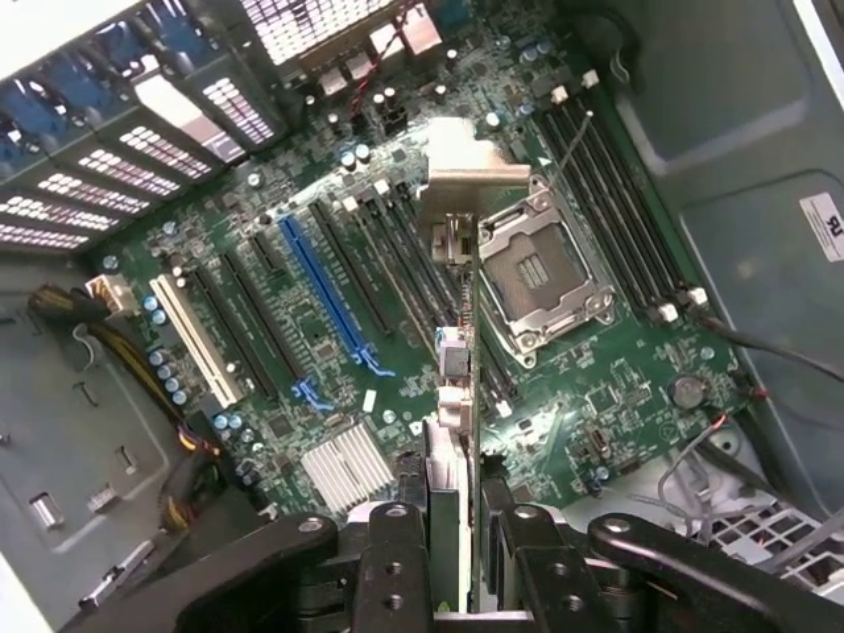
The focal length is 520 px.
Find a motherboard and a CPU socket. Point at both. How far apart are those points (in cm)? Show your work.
Motherboard: at (297, 302), depth ≈ 31.3 cm
CPU socket: at (546, 282), depth ≈ 31.4 cm
Gap in the image plane ≈ 15.1 cm
Depth gap = 31.4 - 31.3 = 0.1 cm
Total distance = sqrt(gap in the image plane^2 + depth gap^2) = sqrt(15.1^2 + 0.1^2) = 15.1 cm
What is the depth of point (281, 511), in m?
0.32
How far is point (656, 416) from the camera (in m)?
0.33
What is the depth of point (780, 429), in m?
0.32
